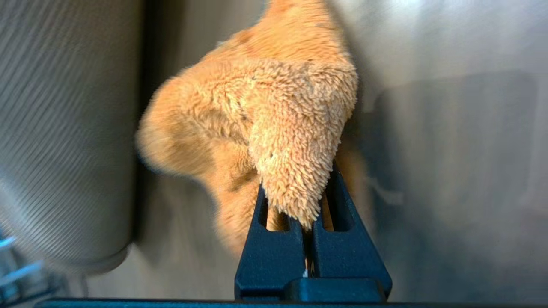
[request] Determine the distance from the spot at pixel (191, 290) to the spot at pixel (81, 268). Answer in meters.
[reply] 0.116 metres
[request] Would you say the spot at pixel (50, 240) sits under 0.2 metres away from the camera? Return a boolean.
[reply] False
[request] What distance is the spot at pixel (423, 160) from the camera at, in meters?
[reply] 0.129 metres
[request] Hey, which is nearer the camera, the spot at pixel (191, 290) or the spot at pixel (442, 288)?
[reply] The spot at pixel (442, 288)
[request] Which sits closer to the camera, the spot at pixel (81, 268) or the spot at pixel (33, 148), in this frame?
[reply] The spot at pixel (33, 148)
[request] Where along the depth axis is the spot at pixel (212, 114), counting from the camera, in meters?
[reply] 0.129 metres
